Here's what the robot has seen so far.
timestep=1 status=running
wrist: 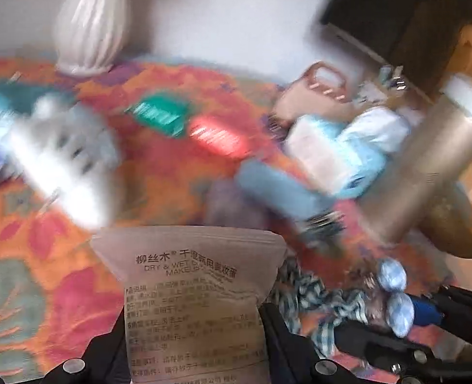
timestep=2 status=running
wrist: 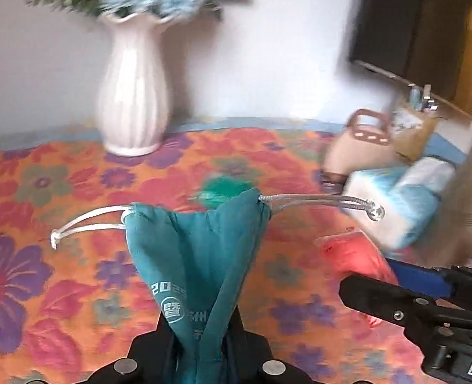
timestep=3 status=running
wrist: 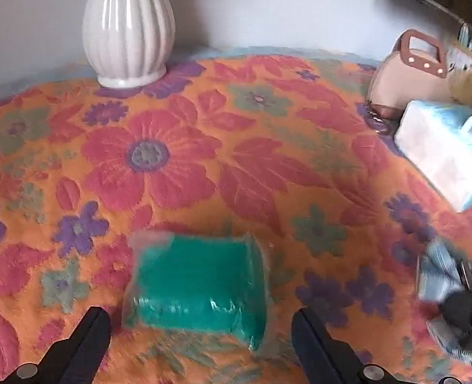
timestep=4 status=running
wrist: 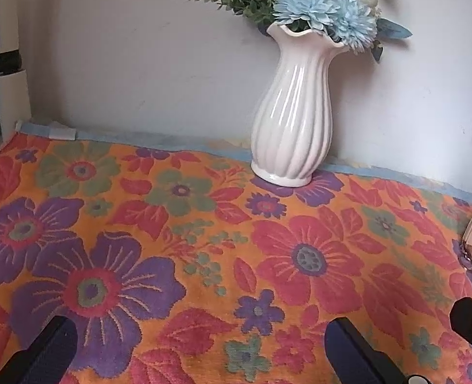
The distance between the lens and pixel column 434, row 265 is 25.9 cm.
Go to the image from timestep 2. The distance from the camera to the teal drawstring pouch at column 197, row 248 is 12.4 cm.
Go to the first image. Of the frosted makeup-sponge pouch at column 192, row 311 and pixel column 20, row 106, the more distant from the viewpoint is pixel column 20, row 106.
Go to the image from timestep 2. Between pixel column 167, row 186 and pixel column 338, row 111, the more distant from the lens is pixel column 338, row 111.
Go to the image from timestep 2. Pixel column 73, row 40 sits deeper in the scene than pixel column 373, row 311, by 15.0 cm.
